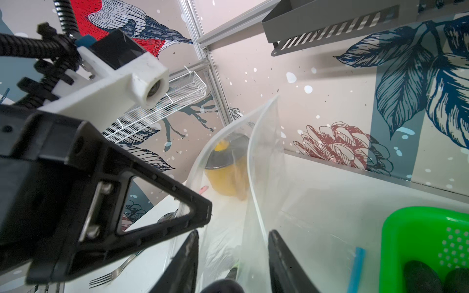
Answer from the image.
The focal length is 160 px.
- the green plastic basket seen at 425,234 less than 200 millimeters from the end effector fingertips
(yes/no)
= no
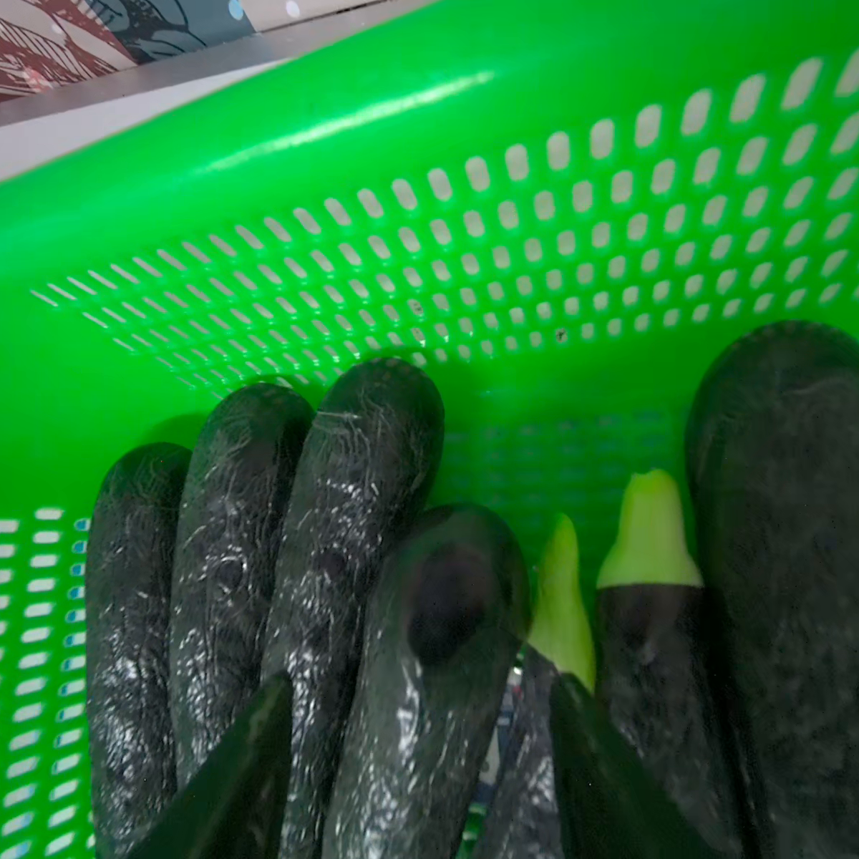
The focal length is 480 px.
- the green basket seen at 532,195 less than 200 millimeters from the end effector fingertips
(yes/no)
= yes
